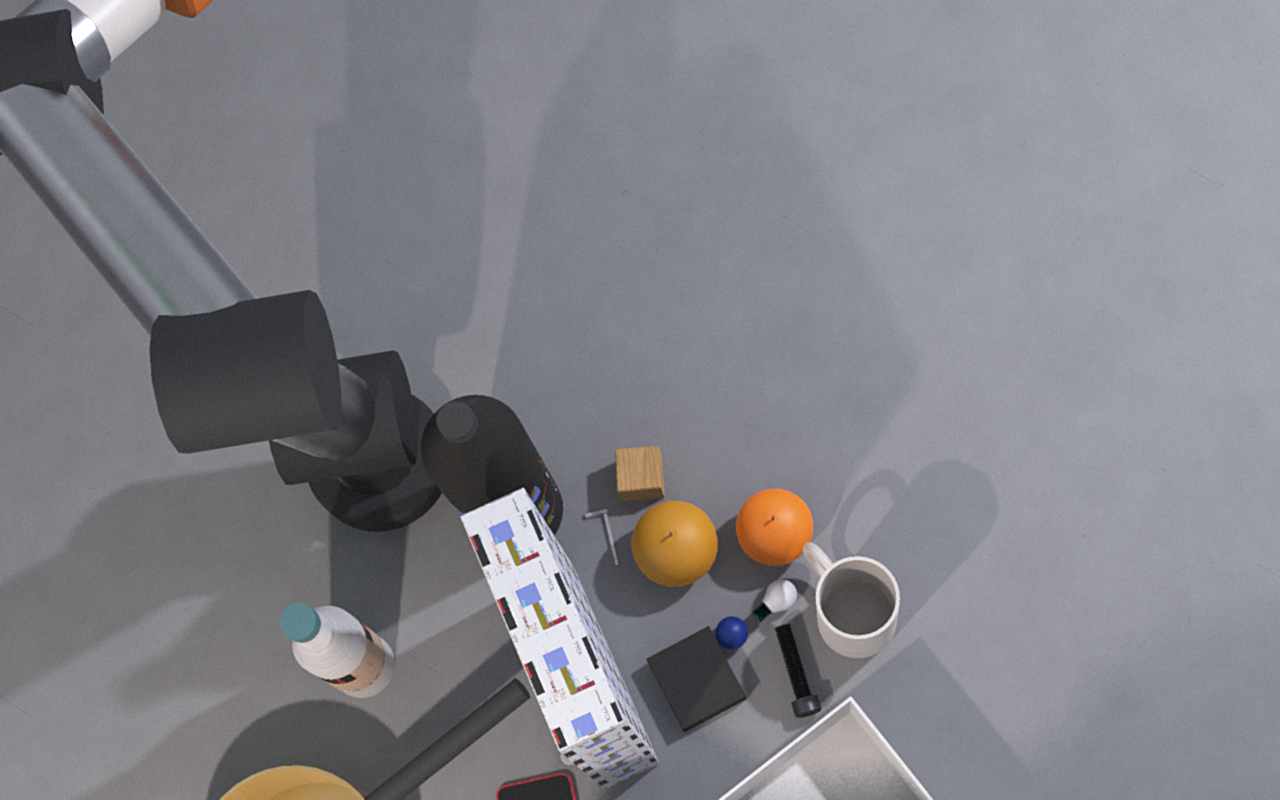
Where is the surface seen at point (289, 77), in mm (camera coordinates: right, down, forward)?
(-355, -327, 2035)

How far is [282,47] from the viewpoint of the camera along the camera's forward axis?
2045 mm

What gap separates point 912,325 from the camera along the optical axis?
1896mm

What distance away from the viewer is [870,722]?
171.7cm

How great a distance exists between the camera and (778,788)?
178.4 cm

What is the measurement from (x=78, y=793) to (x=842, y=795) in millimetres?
700

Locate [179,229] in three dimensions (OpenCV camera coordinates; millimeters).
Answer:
(-339, -126, 1479)

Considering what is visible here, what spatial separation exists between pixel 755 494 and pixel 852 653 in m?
0.166

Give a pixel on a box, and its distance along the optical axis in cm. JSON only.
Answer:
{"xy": [559, 641], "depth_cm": 154.1}

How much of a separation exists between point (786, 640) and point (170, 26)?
0.898m

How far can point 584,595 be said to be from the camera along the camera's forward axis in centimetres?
181.8

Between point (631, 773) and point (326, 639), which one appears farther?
point (631, 773)

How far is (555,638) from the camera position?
1542 mm

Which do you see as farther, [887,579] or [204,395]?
[887,579]

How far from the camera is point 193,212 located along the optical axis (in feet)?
6.570

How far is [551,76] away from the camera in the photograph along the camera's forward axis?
2.006 metres

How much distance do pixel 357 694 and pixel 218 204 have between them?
52.2 cm

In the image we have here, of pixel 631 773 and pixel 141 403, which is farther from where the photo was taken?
pixel 141 403
